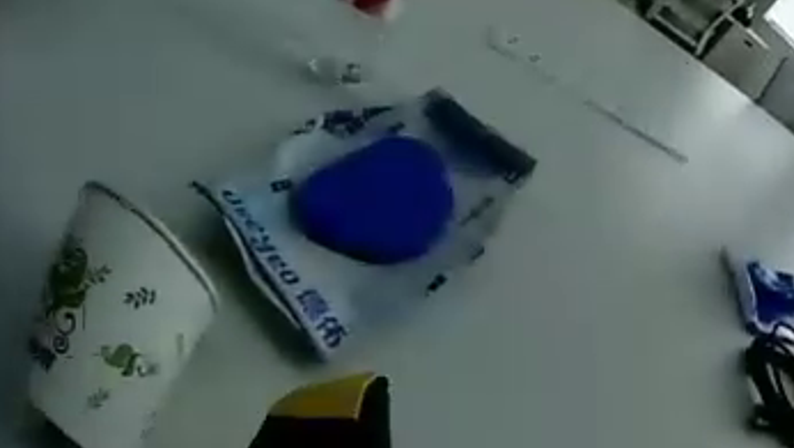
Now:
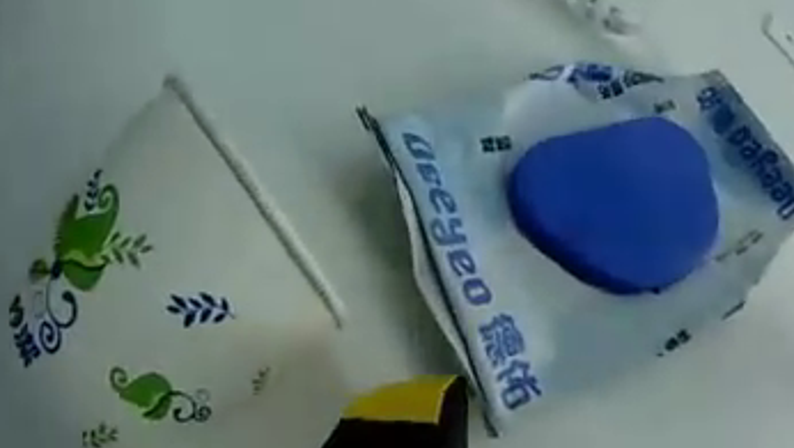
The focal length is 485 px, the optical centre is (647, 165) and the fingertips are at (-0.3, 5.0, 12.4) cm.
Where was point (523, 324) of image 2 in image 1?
[325, 293]
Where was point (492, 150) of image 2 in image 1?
[279, 190]
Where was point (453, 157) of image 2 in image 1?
[255, 200]
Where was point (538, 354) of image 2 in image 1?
[341, 311]
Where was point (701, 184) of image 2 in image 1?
[438, 175]
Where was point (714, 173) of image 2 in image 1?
[447, 164]
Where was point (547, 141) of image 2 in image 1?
[316, 174]
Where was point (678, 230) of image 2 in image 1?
[424, 211]
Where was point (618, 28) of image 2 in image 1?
[354, 78]
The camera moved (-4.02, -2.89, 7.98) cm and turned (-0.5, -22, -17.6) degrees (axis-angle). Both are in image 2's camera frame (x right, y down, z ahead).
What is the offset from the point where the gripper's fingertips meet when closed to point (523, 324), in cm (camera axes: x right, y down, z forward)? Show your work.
In image 1: (325, 293)
Lens distortion: significant, but it mostly cancels in the depth
Without the rotation = (325, 293) rotated by (0.5, 22, 17.6) degrees = (528, 208)
Shift in y = 208 - 324 = -116 px
Pixels from centre = 208 - 165 = 43 px
Depth = (focal length × move down - pixels from centre × move ahead) / shift = (485 × (-2.89) - 43 × 7.98) / (-116) = (-1401.65 - 343.14) / (-116) = -1744.79 / (-116) = 15.0 cm
Right of the camera ≈ -4.1 cm
Down from the camera ≈ 5.2 cm
From the fingertips = (right, down, depth) - fingertips = (-4.1, 5.2, 15.0) - (-0.3, 5.0, 12.4) = (-3.8, 0.2, 2.6) cm
Is that point where the fingertips would close? no
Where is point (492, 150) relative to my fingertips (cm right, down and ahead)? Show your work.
In image 1: (279, 190)
Lens distortion: too large to triangulate
Depth ≈ 17.1 cm
Right of the camera ≈ -5.7 cm
Down from the camera ≈ -0.6 cm
From the fingertips = (right, down, depth) - fingertips = (-5.7, -0.6, 17.1) - (-0.3, 5.0, 12.4) = (-5.4, -5.6, 4.7) cm
Is that point where the fingertips would close? no
